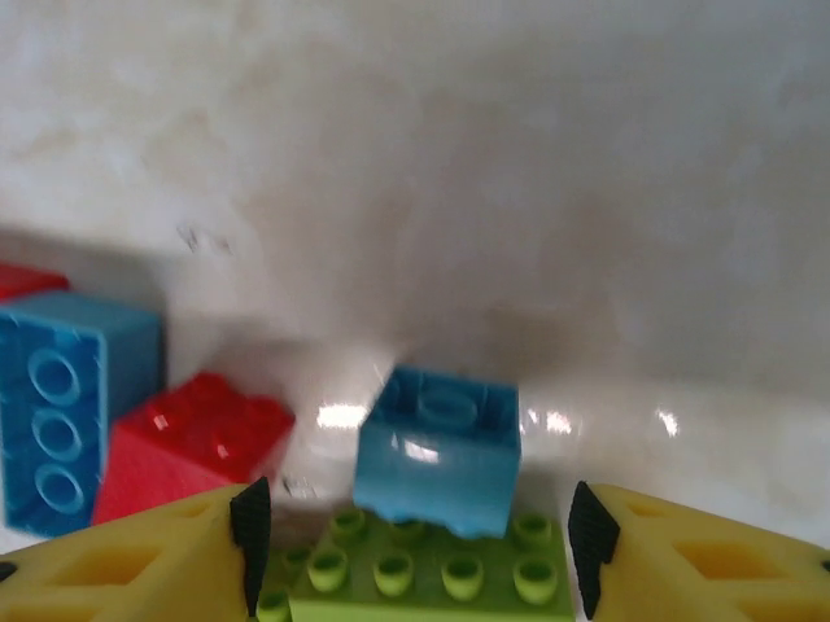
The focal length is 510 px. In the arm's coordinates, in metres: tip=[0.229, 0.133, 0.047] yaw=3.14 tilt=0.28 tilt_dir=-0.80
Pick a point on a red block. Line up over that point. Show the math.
Red block: at (187, 439)
Where the gripper would land: (428, 478)
Offset right in the image ≈ -0.056 m
Offset up in the image ≈ 0.001 m
Image right, in the arm's axes = (cos(yaw), sin(yaw)) = (cos(3.14), sin(3.14)) = (-1.000, 0.002)
Image up, in the arm's axes = (-sin(yaw), cos(yaw)) = (-0.002, -1.000)
Move = offset right × image right + offset up × image up = -0.056 × (-1.000, 0.002) + 0.001 × (-0.002, -1.000) = (0.056, -0.001) m
New position = tip + move = (0.229, 0.133) + (0.056, -0.001) = (0.285, 0.132) m
Length of the move = √(0.056² + (-0.001)²) = 0.056 m
Lined up before the move (within 0.02 m)? 0.056 ≥ 0.02, so no
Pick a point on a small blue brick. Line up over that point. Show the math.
Small blue brick: at (438, 446)
Where the gripper would land: (428, 478)
Offset right in the image ≈ 0.002 m
Offset up in the image ≈ 0.006 m
Image right, in the arm's axes = (cos(yaw), sin(yaw)) = (cos(3.14), sin(3.14)) = (-1.000, 0.002)
Image up, in the arm's axes = (-sin(yaw), cos(yaw)) = (-0.002, -1.000)
Move = offset right × image right + offset up × image up = 0.002 × (-1.000, 0.002) + 0.006 × (-0.002, -1.000) = (-0.002, -0.006) m
New position = tip + move = (0.229, 0.133) + (-0.002, -0.006) = (0.227, 0.127) m
Length of the move = √((-0.002)² + (-0.006)²) = 0.006 m
Lined up before the move (within 0.02 m)? 0.006 < 0.02, so yes
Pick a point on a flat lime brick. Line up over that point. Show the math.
Flat lime brick: at (415, 577)
Where the gripper would land: (428, 478)
Offset right in the image ≈ -0.004 m
Offset up in the image ≈ -0.031 m
Image right, in the arm's axes = (cos(yaw), sin(yaw)) = (cos(3.14), sin(3.14)) = (-1.000, 0.002)
Image up, in the arm's axes = (-sin(yaw), cos(yaw)) = (-0.002, -1.000)
Move = offset right × image right + offset up × image up = -0.004 × (-1.000, 0.002) + (-0.031) × (-0.002, -1.000) = (0.004, 0.031) m
New position = tip + move = (0.229, 0.133) + (0.004, 0.031) = (0.233, 0.164) m
Length of the move = √(0.004² + 0.031²) = 0.031 m
Lined up before the move (within 0.02 m)? 0.031 ≥ 0.02, so no
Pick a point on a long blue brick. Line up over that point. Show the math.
Long blue brick: at (65, 415)
Where the gripper would land: (428, 478)
Offset right in the image ≈ -0.092 m
Offset up in the image ≈ 0.003 m
Image right, in the arm's axes = (cos(yaw), sin(yaw)) = (cos(3.14), sin(3.14)) = (-1.000, 0.002)
Image up, in the arm's axes = (-sin(yaw), cos(yaw)) = (-0.002, -1.000)
Move = offset right × image right + offset up × image up = -0.092 × (-1.000, 0.002) + 0.003 × (-0.002, -1.000) = (0.092, -0.003) m
New position = tip + move = (0.229, 0.133) + (0.092, -0.003) = (0.321, 0.130) m
Length of the move = √(0.092² + (-0.003)²) = 0.092 m
Lined up before the move (within 0.02 m)? 0.092 ≥ 0.02, so no
